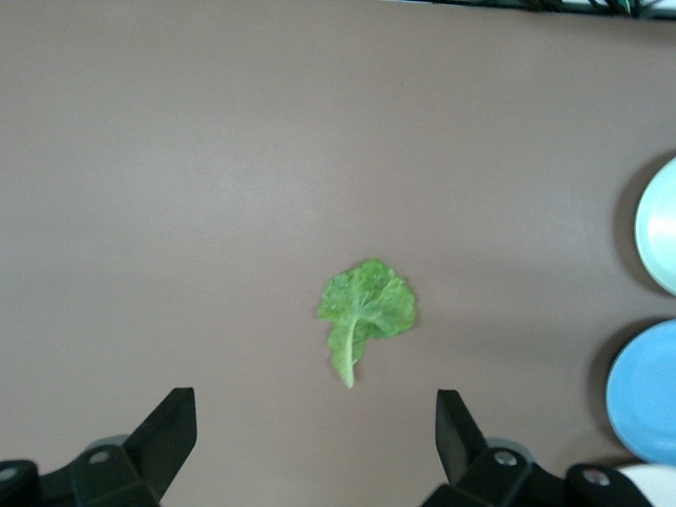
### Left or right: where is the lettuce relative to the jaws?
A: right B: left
A

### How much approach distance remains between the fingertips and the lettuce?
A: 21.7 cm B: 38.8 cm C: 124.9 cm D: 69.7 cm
B

